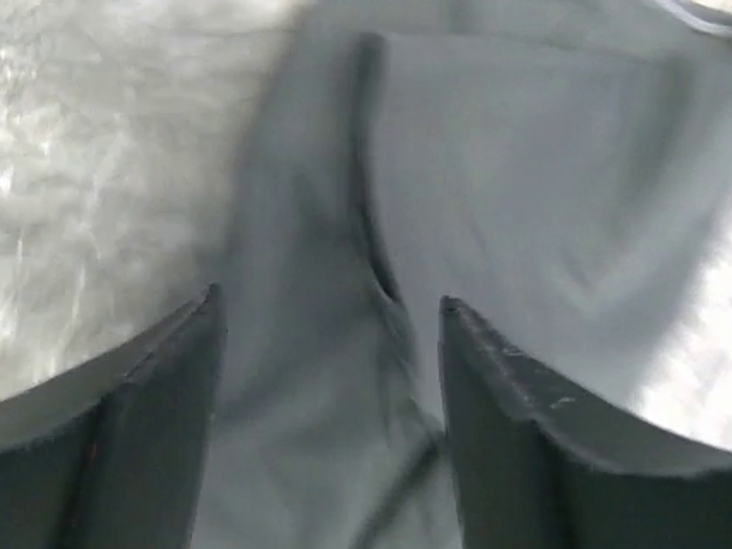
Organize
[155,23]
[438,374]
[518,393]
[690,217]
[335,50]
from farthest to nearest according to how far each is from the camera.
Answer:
[690,217] → [438,374] → [335,50] → [155,23] → [518,393]

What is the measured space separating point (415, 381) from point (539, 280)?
69 mm

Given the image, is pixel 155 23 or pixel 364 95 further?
pixel 364 95

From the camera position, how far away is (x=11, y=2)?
157 mm

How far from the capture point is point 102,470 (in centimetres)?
8.3

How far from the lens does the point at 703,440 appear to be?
0.36 m

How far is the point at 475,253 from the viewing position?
0.25 m

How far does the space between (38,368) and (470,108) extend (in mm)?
158

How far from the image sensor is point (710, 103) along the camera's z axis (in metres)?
0.29

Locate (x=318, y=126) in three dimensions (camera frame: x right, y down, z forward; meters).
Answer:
(-0.015, -0.046, 0.204)

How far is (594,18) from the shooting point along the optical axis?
248 mm

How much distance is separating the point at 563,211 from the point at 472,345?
16.6 cm

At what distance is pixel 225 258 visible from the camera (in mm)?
201

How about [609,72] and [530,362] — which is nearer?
[530,362]

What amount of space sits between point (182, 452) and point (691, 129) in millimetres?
262

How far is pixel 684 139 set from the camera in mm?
290

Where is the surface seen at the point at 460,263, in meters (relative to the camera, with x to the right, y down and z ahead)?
(0.034, -0.004, 0.245)

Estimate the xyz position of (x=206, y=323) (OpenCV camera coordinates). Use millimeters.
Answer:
(-32, 10, 135)

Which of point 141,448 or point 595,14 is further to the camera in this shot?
point 595,14

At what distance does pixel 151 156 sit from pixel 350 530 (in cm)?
14.8

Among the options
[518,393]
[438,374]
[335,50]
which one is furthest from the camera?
[438,374]

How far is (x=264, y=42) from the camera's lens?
0.19 m

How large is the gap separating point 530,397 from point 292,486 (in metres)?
0.15
